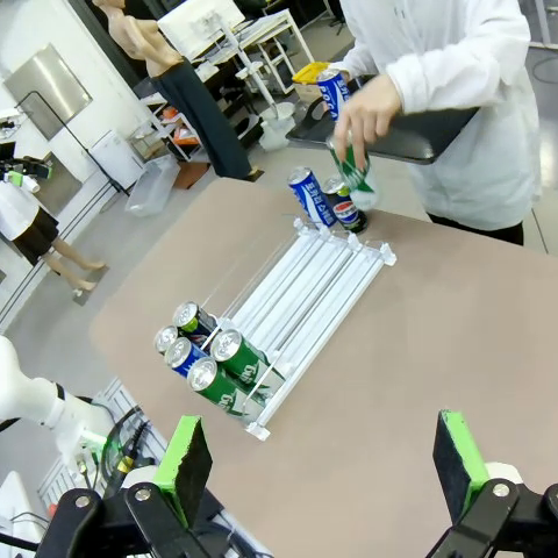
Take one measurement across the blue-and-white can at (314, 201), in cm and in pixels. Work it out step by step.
True size ≈ 13.4 cm
Endpoints: (295, 168), (329, 225)
Size in the image = √((329 - 295)² + (225 - 168)²) = 66 px
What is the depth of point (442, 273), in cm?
67.3
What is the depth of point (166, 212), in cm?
323.4
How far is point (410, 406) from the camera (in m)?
0.564
